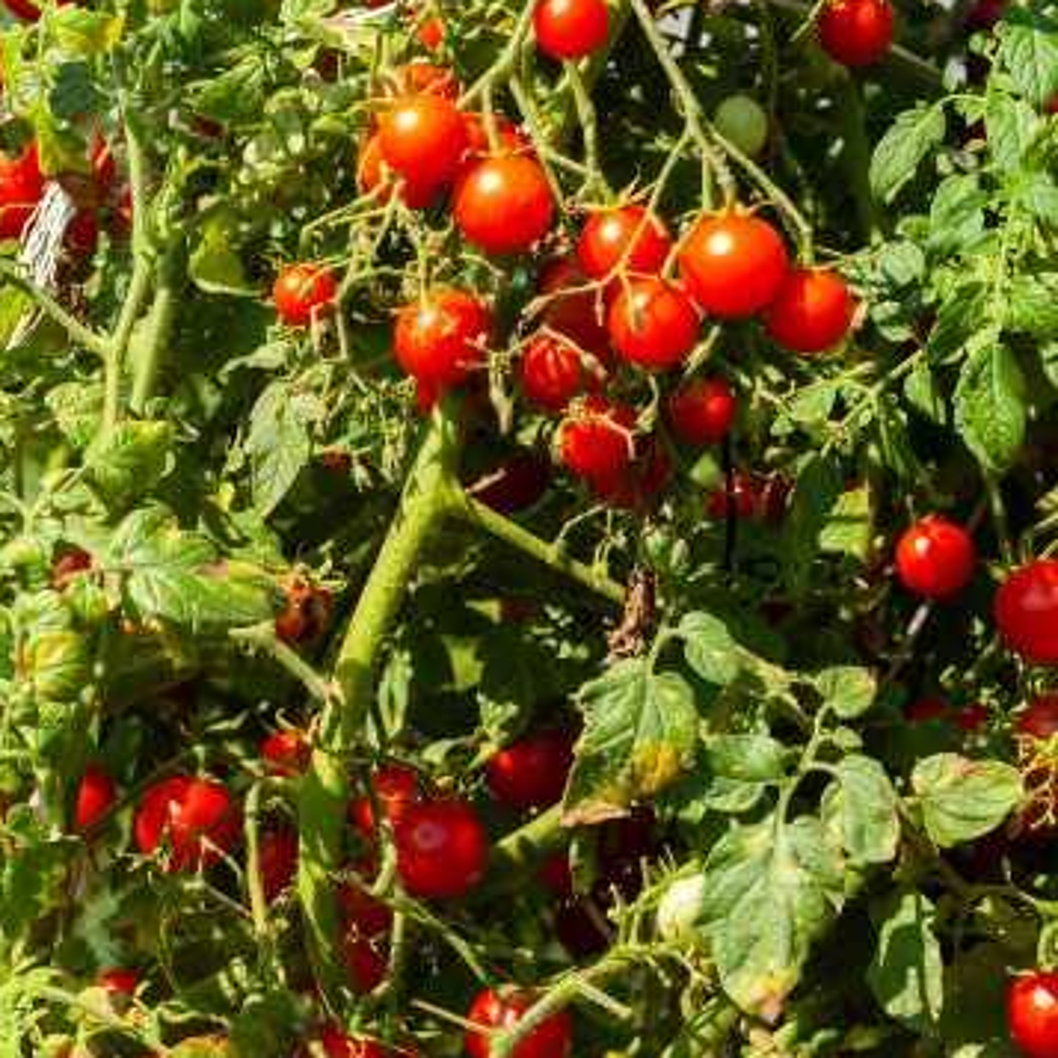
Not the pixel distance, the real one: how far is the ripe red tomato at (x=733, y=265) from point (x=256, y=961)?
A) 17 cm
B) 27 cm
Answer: B
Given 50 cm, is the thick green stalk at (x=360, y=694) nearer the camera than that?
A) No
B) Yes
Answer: A
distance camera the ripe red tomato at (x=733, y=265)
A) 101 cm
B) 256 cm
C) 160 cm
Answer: A
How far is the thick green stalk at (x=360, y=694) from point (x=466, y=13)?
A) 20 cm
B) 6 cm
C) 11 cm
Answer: A
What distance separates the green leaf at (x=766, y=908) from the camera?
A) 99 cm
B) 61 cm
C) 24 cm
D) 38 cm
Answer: A
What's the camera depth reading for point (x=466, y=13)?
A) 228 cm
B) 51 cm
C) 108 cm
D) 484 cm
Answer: C
